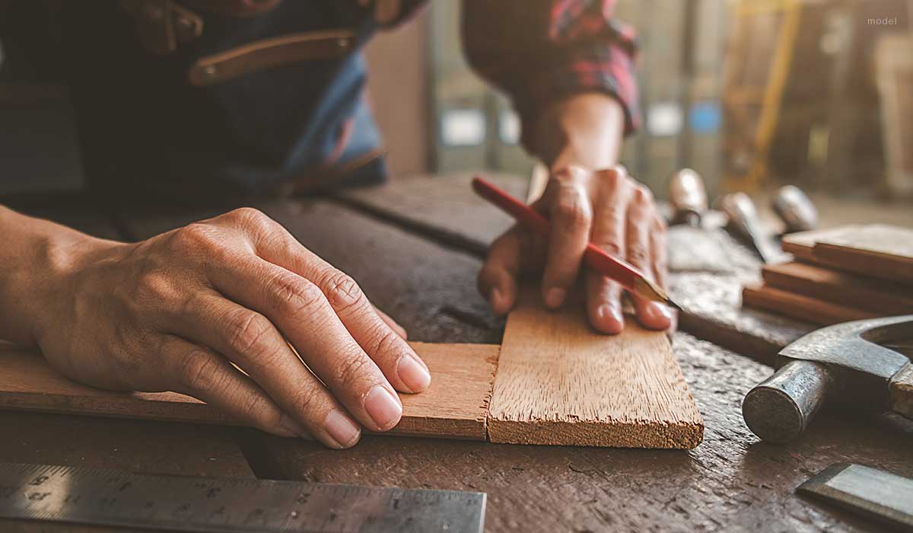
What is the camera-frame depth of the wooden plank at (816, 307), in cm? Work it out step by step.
Edges: (744, 286), (871, 318)
Actual size across the view ≈ 6.8 cm
Size in the image = √((871 - 744)² + (318 - 286)²) = 131 px
Focal length ≈ 950 px
Depth = focal length × actual size / size in the image = 950 × 6.8 / 131 = 49.3 cm
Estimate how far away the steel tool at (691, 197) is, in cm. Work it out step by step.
Edges: (686, 167), (692, 226)
Actual size across the view ≈ 4.5 cm
Size in the image = √((692 - 686)² + (226 - 167)²) = 59 px
Depth = focal length × actual size / size in the image = 950 × 4.5 / 59 = 72.5 cm
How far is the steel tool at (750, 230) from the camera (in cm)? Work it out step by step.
Edges: (729, 193), (769, 263)
Actual size across the view ≈ 5.8 cm
Size in the image = √((769 - 729)² + (263 - 193)²) = 81 px
Depth = focal length × actual size / size in the image = 950 × 5.8 / 81 = 68.0 cm
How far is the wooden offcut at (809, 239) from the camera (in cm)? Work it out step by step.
Edges: (781, 238), (861, 226)
Actual size across the view ≈ 4.4 cm
Size in the image = √((861 - 781)² + (238 - 226)²) = 81 px
Depth = focal length × actual size / size in the image = 950 × 4.4 / 81 = 51.6 cm
